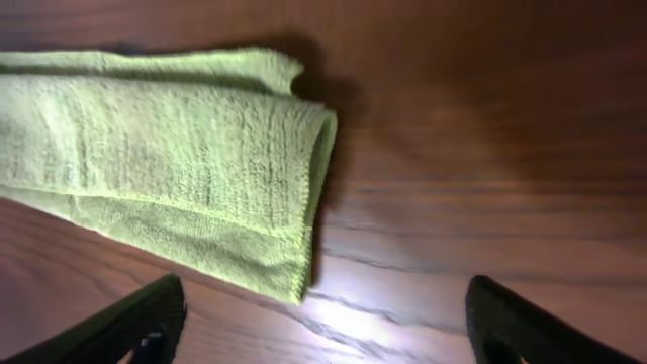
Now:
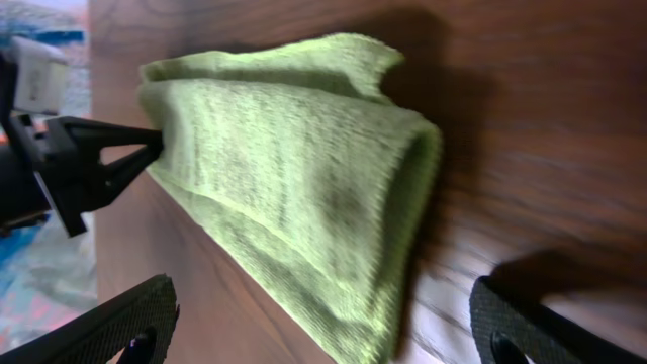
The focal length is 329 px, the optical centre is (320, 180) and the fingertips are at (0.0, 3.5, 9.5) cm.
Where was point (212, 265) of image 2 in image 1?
[92, 281]
